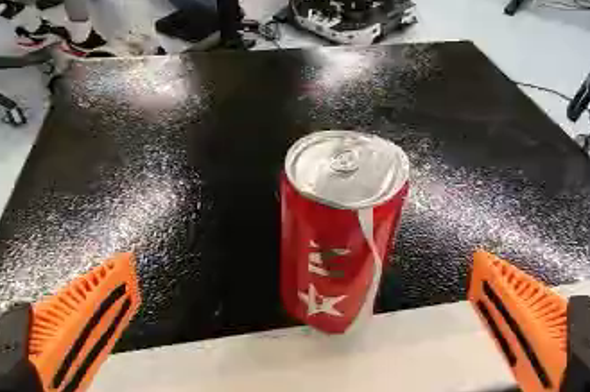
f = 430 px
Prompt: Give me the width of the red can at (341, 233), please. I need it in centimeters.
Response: 5.2 cm

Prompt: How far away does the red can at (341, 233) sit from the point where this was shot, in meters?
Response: 0.180 m

